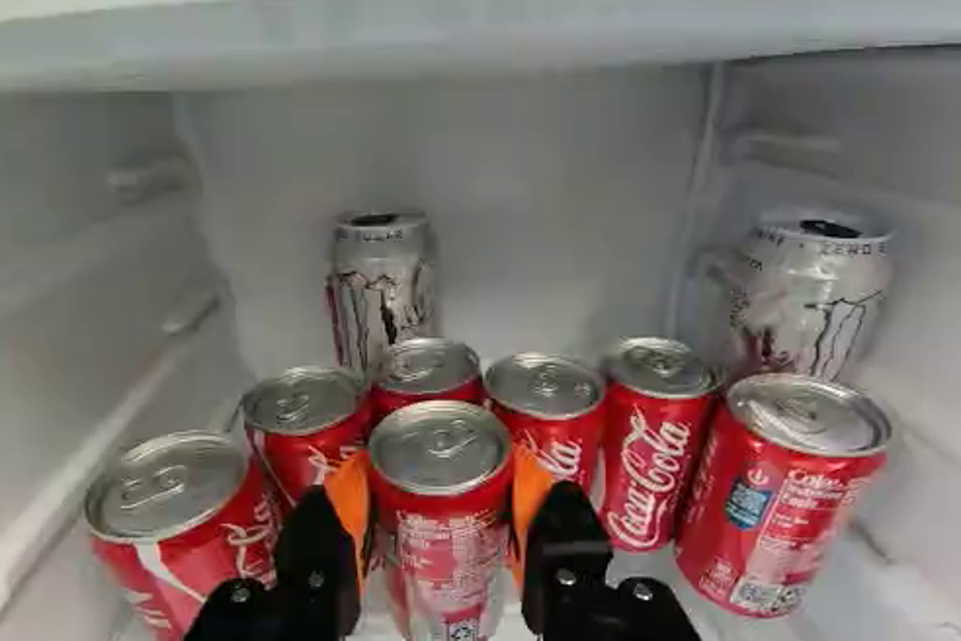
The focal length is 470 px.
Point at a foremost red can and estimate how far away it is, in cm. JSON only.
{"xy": [797, 444], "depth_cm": 17.0}
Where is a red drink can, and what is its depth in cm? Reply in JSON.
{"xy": [663, 385], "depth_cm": 20.5}
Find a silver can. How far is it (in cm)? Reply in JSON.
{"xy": [381, 280], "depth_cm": 26.2}
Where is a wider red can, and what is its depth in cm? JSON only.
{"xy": [307, 417], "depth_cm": 19.3}
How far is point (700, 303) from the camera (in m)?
0.371
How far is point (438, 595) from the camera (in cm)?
17.6
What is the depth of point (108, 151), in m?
0.239
